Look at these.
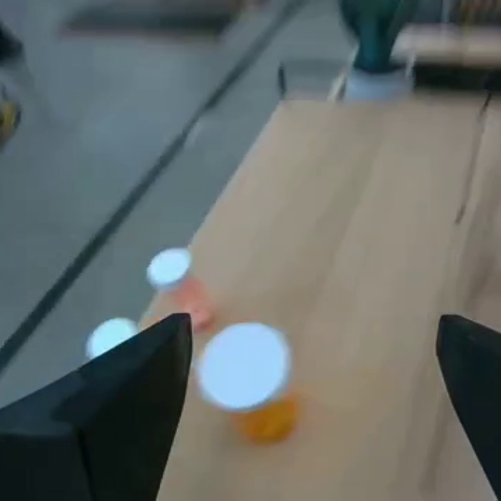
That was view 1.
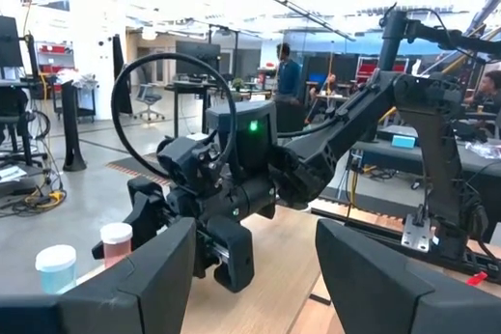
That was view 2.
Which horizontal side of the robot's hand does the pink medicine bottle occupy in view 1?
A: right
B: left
B
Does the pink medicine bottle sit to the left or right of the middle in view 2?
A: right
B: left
B
